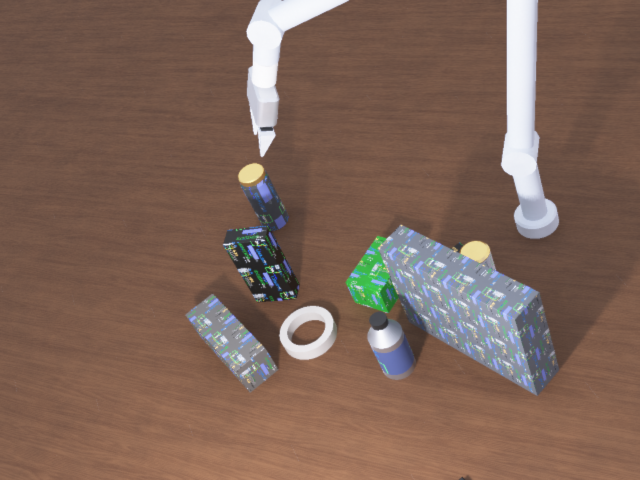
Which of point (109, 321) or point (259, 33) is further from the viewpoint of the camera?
point (109, 321)

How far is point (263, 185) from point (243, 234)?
0.185 metres

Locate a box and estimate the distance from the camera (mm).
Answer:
[472,308], 1476 mm

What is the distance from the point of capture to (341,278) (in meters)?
1.851

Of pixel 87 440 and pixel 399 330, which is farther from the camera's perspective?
pixel 87 440

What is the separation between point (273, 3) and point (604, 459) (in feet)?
2.948

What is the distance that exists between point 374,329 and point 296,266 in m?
0.376

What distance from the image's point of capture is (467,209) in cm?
186.5

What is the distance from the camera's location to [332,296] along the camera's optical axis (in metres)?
1.827

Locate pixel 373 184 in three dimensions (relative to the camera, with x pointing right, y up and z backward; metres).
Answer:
(0.113, 0.117, -2.001)

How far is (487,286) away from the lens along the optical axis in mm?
1451

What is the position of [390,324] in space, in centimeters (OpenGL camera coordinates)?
(11.8, -14.1, -158.3)

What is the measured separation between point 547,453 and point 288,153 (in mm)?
971

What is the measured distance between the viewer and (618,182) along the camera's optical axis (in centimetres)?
178.5

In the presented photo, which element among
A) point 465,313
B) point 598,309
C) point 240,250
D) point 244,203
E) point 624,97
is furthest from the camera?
point 244,203

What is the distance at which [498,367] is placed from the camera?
1.571m

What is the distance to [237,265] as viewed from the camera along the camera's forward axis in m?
1.800

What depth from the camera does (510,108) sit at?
1.559m
